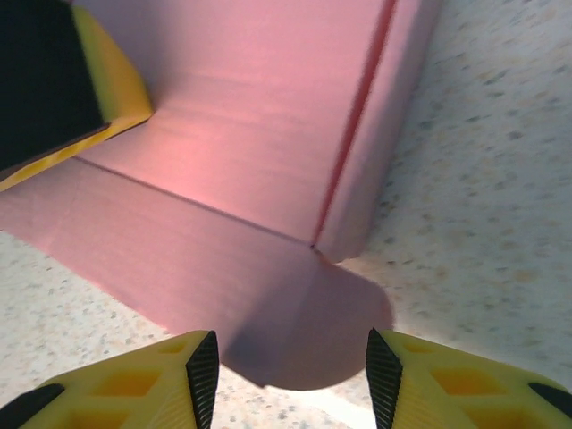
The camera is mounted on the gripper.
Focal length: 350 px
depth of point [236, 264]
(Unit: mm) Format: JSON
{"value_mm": 106}

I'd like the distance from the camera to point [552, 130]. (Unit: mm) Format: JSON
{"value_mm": 108}

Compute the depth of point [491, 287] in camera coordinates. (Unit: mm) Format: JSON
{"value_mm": 113}

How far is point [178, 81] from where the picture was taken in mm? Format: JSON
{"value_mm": 127}

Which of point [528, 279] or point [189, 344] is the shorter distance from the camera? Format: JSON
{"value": "point [189, 344]"}

